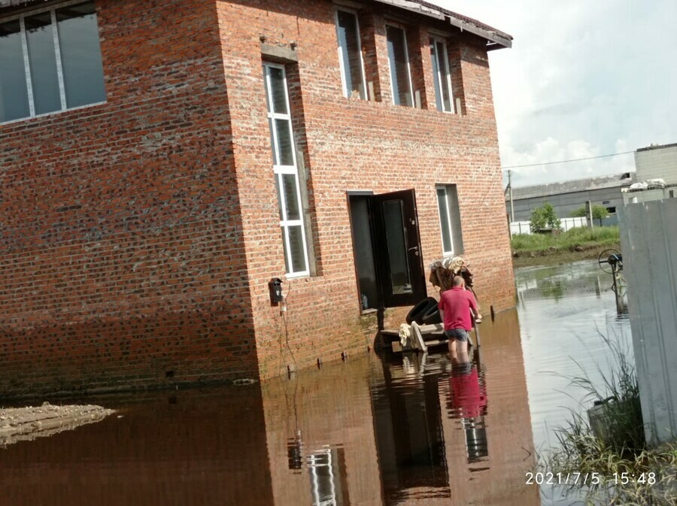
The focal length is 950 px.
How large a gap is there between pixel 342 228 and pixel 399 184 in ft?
8.16

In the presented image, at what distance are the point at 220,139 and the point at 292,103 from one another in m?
2.34

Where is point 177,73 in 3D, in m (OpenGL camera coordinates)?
(-2.41, 2.69, -14.17)

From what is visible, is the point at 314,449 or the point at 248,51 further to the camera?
the point at 248,51

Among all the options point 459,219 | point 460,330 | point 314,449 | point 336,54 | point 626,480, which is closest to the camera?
point 626,480

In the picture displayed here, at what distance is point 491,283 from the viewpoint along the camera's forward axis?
22188 millimetres

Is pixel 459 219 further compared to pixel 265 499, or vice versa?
pixel 459 219

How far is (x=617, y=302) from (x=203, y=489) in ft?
44.7

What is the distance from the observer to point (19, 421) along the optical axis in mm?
11883

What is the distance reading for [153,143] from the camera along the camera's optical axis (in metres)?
14.3

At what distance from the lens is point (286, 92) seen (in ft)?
51.9

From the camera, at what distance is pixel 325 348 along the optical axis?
15.7m

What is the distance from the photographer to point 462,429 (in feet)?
28.8

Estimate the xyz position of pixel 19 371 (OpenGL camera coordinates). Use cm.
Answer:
(-524, -194, -1552)

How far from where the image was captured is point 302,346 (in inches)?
592

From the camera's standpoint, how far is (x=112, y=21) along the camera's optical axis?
14.4m

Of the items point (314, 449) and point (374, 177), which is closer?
point (314, 449)

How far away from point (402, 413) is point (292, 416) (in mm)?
1409

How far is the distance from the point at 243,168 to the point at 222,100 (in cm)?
104

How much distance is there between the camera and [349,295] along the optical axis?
16594mm

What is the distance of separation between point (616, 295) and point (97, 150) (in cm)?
1122

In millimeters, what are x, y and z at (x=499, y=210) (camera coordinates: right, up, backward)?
(3939, 1047, -23094)

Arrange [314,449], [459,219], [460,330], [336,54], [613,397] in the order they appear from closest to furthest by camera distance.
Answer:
[613,397] → [314,449] → [460,330] → [336,54] → [459,219]
